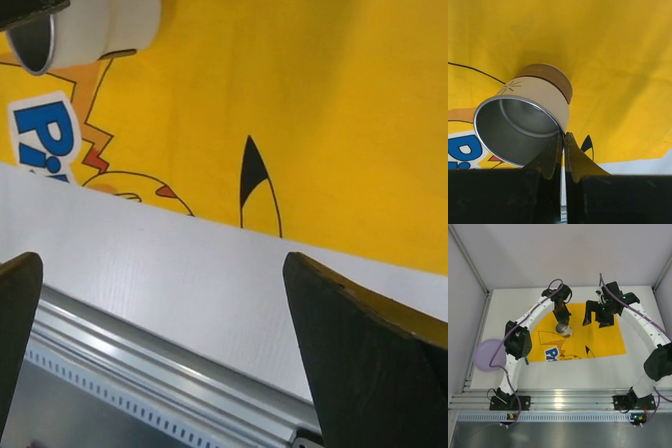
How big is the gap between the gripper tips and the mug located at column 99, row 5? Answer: 6.5 inches
